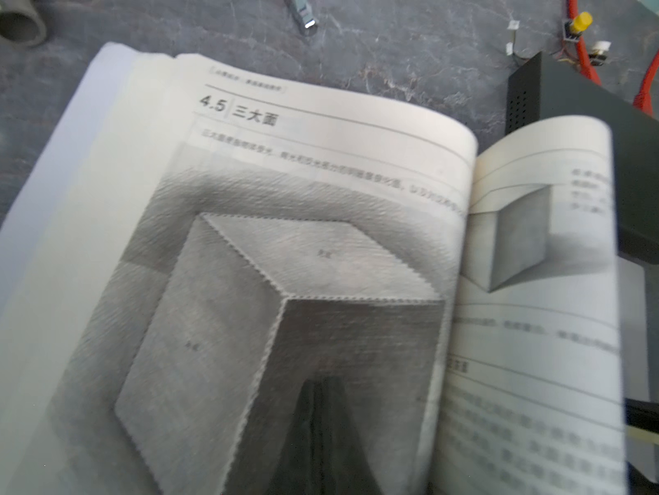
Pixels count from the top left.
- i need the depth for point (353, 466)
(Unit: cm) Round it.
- It's roughly 6cm from the lens.
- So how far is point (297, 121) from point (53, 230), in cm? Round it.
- approx 12cm
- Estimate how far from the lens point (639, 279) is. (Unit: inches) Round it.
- Looks like 9in.
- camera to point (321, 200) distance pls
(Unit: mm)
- Point (321, 200) sits about 132mm away.
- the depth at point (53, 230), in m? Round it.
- It's 0.11m away.
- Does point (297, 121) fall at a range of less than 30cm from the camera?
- Yes
